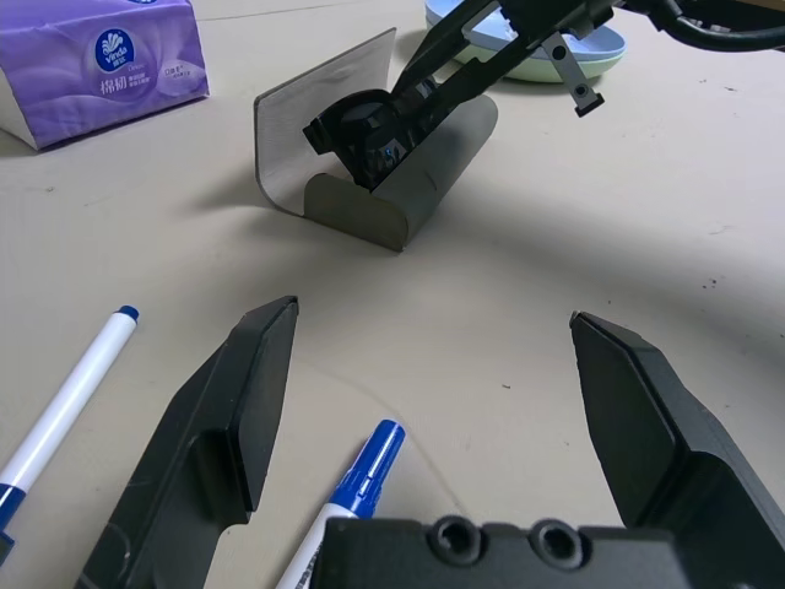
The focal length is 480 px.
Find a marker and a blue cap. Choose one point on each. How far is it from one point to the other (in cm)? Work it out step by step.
Marker: at (20, 473), depth ≈ 13.8 cm
Blue cap: at (358, 493), depth ≈ 13.9 cm
Offset in the image plane ≈ 9.8 cm
Depth offset = 13.9 − 13.8 = 0.1 cm
Total distance = √(offset in the image plane² + depth offset²) = √(9.8² + 0.1²) = 9.8 cm
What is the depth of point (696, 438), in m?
0.078
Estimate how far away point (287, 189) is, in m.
0.259
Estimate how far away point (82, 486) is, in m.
0.142
